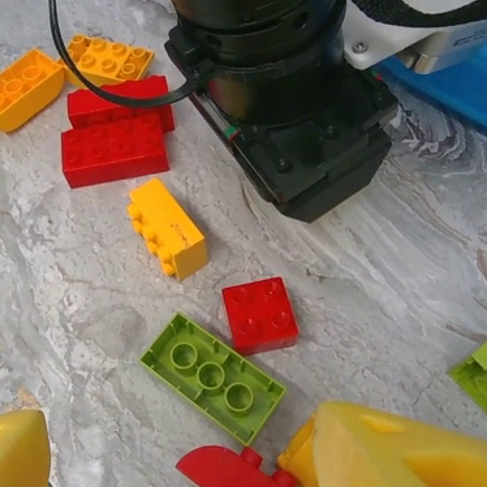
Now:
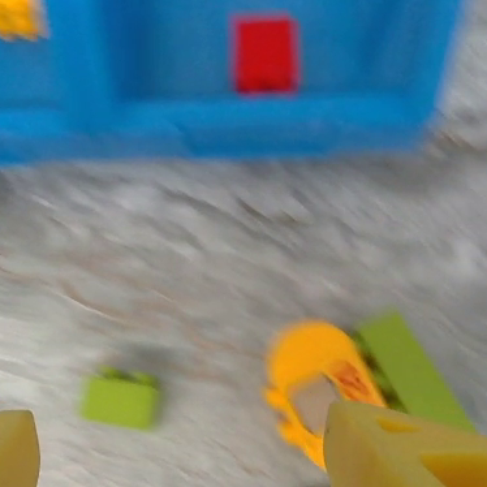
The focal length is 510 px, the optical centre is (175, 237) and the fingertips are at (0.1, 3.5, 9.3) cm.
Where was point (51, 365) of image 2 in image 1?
[428, 306]
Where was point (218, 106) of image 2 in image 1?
out of view
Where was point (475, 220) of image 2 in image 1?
out of view
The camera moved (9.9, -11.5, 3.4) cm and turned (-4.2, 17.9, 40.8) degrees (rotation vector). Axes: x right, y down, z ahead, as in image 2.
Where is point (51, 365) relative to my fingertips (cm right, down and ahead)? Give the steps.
Same point in image 1: (428, 306)
Lens distortion: small
With the camera's turn undone = (428, 306) rotated by (4.2, -17.9, -40.8) degrees = (236, 153)
Disparity in y = 153 - 365 = -212 px
Pixels from centre = 153 - 237 = -84 px
Depth = (focal length × move down - pixels from centre × move ahead) / disparity = (510 × (-11.5) - (-84) × 3.4) / (-212) = (-5865 - (-285.6)) / (-212) = -5579.4 / (-212) = 26.3 cm
Right of the camera = (x - centre x) × depth / focal length = (51 - 175) × 26.3 / 510 = -6.4 cm
Down from the camera = (y - centre y) × depth / focal length = (365 - 237) × 26.3 / 510 = 6.6 cm
From the fingertips = (right, down, depth) - fingertips = (-6.4, 6.6, 26.3) - (0.1, 3.5, 9.3) = (-6.5, 3.1, 17.0) cm
Between the fingers? no
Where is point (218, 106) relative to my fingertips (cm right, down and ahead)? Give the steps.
Same point in image 1: out of view, so can't triangulate
Estimated depth ≈ 22.9 cm
Right of the camera = (x - centre x) × depth / focal length = (218 - 175) × 22.9 / 510 = 1.9 cm
Down from the camera = (y - centre y) × depth / focal length = (106 - 237) × 22.9 / 510 = -5.9 cm
From the fingertips = (right, down, depth) - fingertips = (1.9, -5.9, 22.9) - (0.1, 3.5, 9.3) = (1.8, -9.4, 13.6) cm
Between the fingers? no
